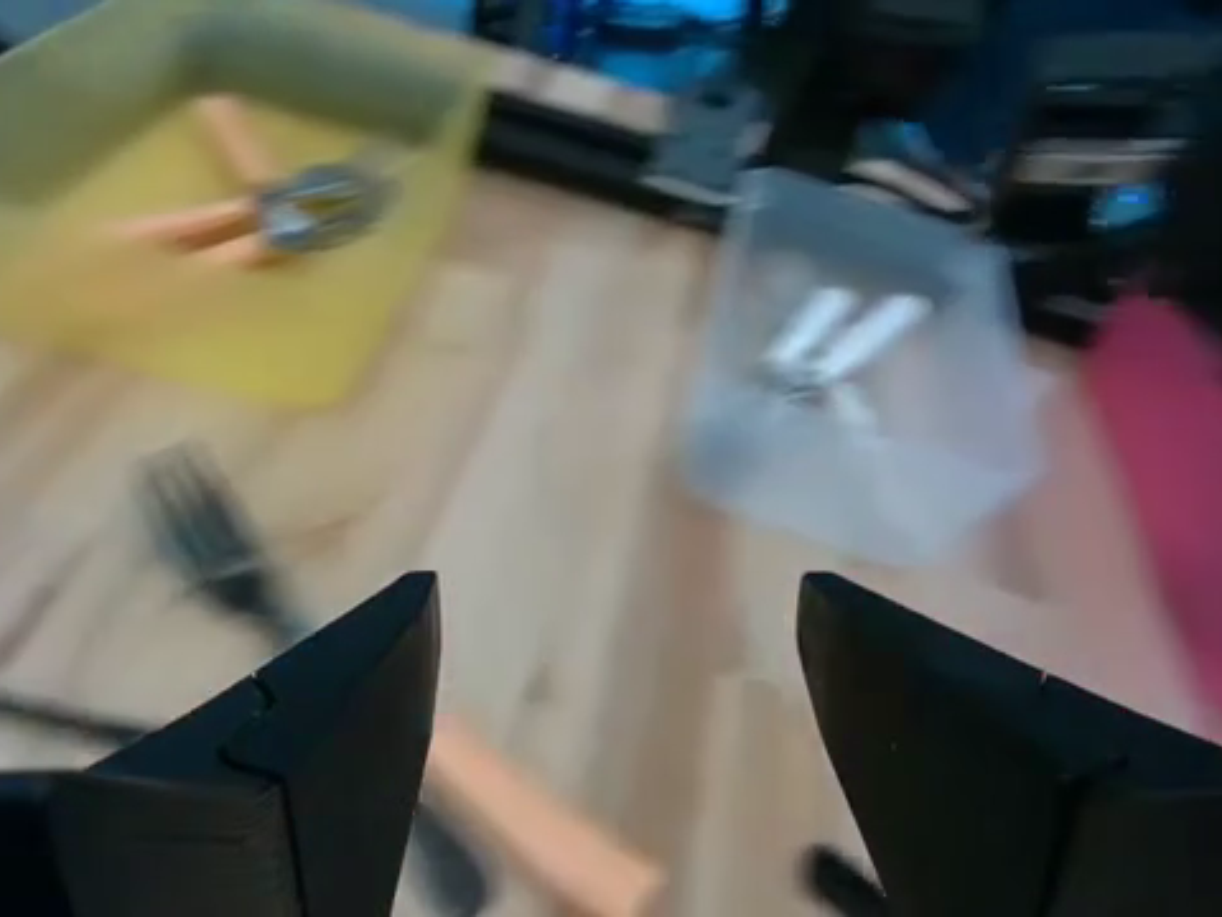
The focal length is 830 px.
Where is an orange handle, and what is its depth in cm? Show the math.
Pixel: (551, 841)
Opposite edges: (509, 859), (553, 797)
Apparent size = sqrt((553 - 509)^2 + (859 - 797)^2) = 76 px
Physical size ≈ 2.0 cm
Distance = focal length * physical size / apparent size = 830 * 2.0 / 76 = 21.8 cm
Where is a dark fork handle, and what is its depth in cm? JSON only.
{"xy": [87, 724], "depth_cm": 22.9}
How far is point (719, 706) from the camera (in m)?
0.27
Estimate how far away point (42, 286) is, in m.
0.30
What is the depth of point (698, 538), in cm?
32.1
